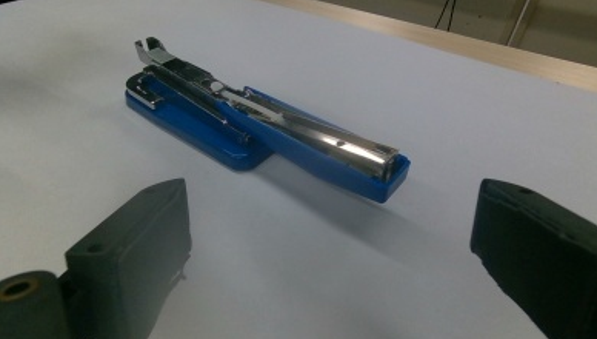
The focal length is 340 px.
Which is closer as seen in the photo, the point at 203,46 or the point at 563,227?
the point at 563,227

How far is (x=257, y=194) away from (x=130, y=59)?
0.216 meters

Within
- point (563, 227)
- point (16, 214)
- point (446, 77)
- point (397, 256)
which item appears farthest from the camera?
point (446, 77)

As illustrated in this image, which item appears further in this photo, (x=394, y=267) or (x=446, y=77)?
(x=446, y=77)

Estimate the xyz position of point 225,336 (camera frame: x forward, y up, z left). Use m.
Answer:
(0.134, -0.067, 0.029)

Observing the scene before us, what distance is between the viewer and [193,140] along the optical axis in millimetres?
215

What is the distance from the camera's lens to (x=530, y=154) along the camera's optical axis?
20.8cm

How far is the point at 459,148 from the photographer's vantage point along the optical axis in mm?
213

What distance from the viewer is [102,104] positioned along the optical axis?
0.258 metres

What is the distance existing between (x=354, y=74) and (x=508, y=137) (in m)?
0.127

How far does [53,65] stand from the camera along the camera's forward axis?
0.305m

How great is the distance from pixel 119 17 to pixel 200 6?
9.4 cm

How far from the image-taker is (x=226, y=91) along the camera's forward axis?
0.208 metres

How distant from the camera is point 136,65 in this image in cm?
30.3

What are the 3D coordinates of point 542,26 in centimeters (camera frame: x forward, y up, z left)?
(114.5, 49.1, -84.1)

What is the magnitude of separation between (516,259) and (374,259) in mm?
84

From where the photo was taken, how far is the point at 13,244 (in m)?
0.167

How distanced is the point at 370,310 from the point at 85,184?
0.173m

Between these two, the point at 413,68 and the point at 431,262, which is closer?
the point at 431,262

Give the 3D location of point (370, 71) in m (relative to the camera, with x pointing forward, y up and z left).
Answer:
(0.287, 0.084, -0.061)

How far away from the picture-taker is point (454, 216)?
175mm

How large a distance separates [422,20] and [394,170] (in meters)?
1.378

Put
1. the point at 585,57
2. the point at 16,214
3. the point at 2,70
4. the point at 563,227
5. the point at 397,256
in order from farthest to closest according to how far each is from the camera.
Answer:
1. the point at 585,57
2. the point at 2,70
3. the point at 16,214
4. the point at 397,256
5. the point at 563,227
